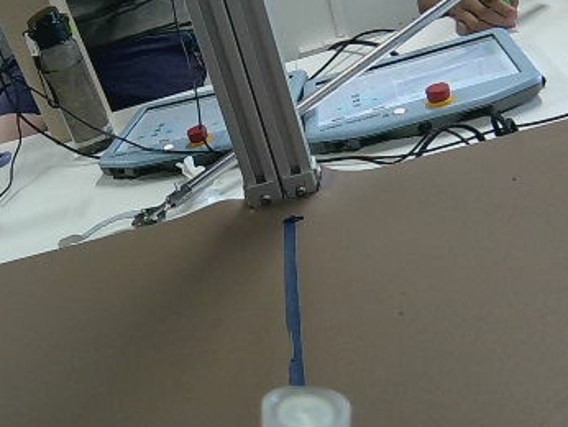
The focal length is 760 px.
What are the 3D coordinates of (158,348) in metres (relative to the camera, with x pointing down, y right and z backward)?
(0.100, -0.093, -0.554)

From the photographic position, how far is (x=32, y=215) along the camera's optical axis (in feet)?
3.53

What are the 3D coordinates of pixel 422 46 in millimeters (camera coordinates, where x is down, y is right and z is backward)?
(-258, 213, -1189)

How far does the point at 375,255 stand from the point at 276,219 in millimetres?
119

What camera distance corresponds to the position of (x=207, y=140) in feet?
3.48

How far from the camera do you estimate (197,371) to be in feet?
1.71

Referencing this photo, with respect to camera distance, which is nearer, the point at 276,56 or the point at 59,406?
the point at 59,406

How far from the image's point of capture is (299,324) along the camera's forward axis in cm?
53.4

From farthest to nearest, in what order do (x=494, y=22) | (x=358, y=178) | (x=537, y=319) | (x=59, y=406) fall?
(x=494, y=22) > (x=358, y=178) > (x=59, y=406) > (x=537, y=319)

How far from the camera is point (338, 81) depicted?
1.05m

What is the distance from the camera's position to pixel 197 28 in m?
0.60

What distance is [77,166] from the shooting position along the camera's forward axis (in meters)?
1.19

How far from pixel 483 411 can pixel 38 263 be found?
0.47 meters

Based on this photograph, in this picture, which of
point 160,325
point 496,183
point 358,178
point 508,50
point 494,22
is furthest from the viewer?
point 494,22

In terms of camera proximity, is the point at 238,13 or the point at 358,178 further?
the point at 358,178

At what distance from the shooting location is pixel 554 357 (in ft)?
1.46

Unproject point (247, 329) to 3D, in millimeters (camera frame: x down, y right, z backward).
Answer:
(84, -27, -547)

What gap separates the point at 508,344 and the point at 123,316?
298mm

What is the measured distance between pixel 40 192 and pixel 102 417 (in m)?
0.71

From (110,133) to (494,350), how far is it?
35.19 inches

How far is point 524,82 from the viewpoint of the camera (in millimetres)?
943

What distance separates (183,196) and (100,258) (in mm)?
263

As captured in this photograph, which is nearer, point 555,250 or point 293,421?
point 293,421
